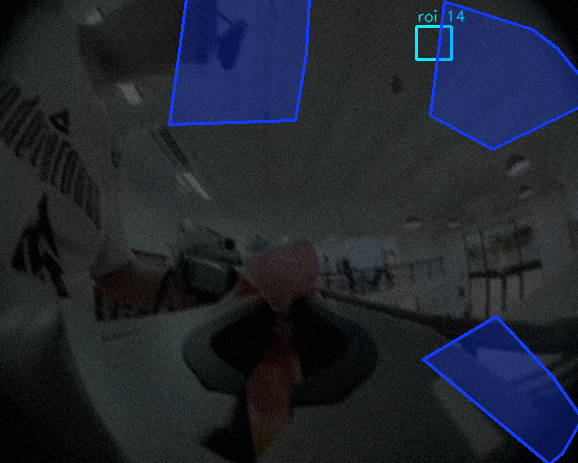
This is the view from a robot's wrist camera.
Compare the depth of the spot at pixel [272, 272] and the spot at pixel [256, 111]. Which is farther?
The spot at pixel [256, 111].
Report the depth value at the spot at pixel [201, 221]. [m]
Approx. 4.40 m.
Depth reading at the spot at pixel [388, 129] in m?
Approx. 2.24 m.
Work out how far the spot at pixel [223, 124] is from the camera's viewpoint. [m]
Approx. 2.08 m.
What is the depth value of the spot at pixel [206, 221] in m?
Approx. 4.42 m.
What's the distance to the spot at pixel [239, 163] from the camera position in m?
Approx. 3.13 m.
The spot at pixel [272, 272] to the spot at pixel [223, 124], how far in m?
Approx. 2.97 m.
